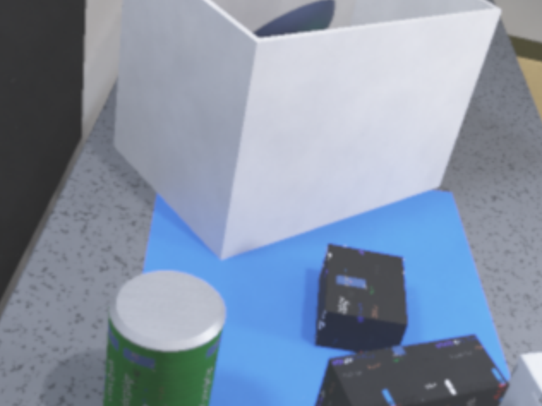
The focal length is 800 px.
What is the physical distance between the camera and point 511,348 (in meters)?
0.712

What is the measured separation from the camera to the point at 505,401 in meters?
0.476

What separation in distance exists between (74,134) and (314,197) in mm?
1298

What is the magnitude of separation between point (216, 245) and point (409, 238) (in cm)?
20.6

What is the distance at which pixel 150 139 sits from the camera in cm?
80.0

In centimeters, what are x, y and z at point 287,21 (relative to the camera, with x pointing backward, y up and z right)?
(-76.7, 17.1, 1.7)

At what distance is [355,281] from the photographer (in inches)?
26.99

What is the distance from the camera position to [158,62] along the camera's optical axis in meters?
0.749

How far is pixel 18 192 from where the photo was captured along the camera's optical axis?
5.149ft

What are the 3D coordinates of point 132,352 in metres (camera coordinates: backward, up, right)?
(-0.515, -0.094, -0.085)

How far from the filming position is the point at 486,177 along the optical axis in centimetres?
95.0

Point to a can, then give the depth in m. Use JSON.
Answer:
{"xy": [162, 358], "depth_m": 0.512}

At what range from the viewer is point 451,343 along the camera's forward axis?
16.96 inches
